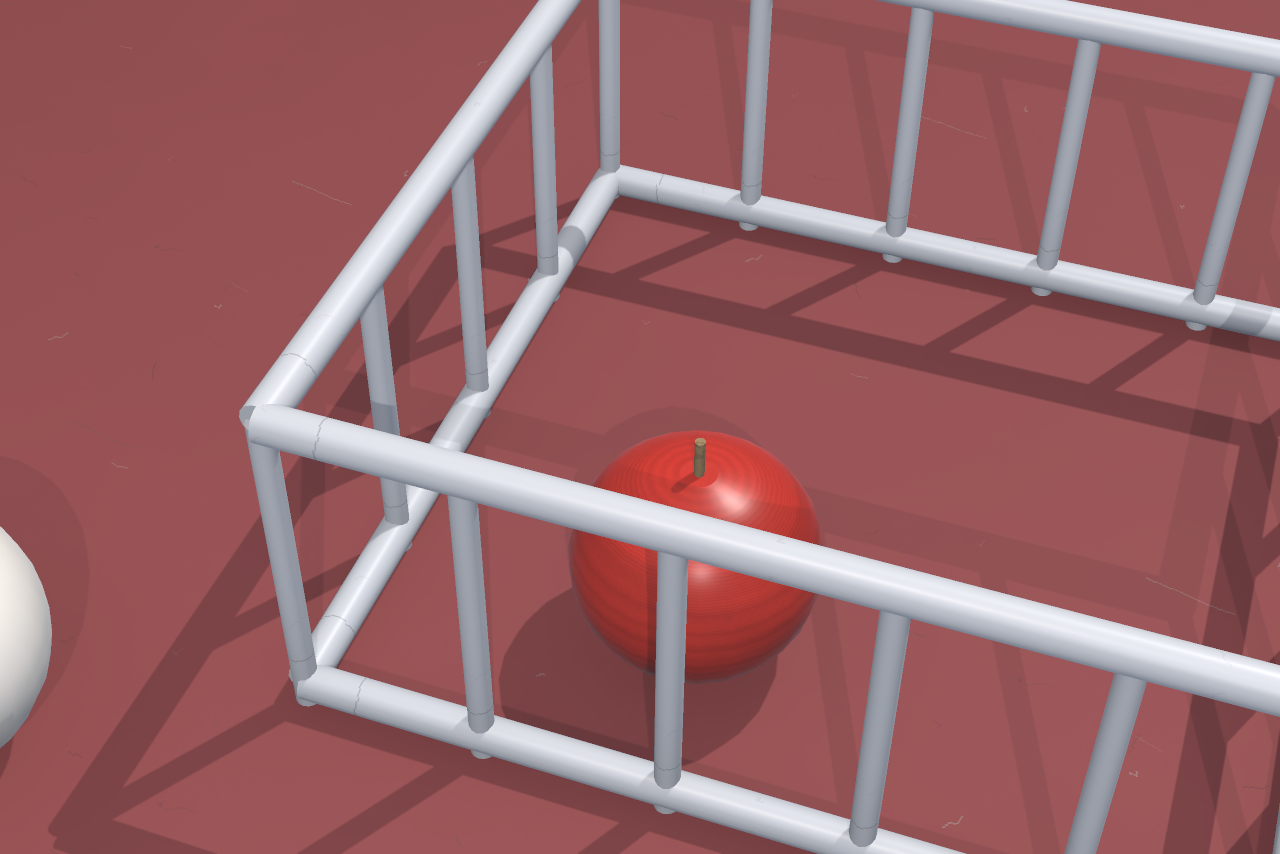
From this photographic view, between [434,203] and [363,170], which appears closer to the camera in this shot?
[434,203]

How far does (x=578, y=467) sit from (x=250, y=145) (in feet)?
0.59

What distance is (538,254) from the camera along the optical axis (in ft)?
1.83

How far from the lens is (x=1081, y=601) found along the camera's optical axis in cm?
48.8

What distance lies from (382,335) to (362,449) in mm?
62

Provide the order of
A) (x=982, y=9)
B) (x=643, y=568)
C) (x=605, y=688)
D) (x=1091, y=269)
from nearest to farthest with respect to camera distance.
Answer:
(x=643, y=568)
(x=605, y=688)
(x=982, y=9)
(x=1091, y=269)

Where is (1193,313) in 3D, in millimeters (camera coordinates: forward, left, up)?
(557, -159, 32)

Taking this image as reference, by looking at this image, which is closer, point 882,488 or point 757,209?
point 882,488

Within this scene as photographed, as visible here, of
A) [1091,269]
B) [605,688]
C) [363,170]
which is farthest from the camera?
[363,170]

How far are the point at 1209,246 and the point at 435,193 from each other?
225 millimetres

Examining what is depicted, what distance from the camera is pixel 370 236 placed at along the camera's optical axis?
44.0 cm

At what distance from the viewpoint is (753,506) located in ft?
1.44

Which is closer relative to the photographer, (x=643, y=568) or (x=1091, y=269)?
(x=643, y=568)

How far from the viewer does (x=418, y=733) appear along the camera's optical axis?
17.81 inches

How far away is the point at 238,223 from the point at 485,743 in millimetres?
220

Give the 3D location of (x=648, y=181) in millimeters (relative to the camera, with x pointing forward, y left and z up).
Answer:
(596, -3, 75)

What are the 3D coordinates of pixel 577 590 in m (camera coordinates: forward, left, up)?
(0.454, 0.015, -0.038)

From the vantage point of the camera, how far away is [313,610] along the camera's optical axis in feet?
1.59

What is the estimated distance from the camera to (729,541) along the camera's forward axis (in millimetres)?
374

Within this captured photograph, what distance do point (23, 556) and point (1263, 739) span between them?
0.29 m

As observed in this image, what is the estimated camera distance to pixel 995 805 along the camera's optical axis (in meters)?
0.44

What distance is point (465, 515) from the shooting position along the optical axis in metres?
0.40

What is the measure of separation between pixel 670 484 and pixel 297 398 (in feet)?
0.29
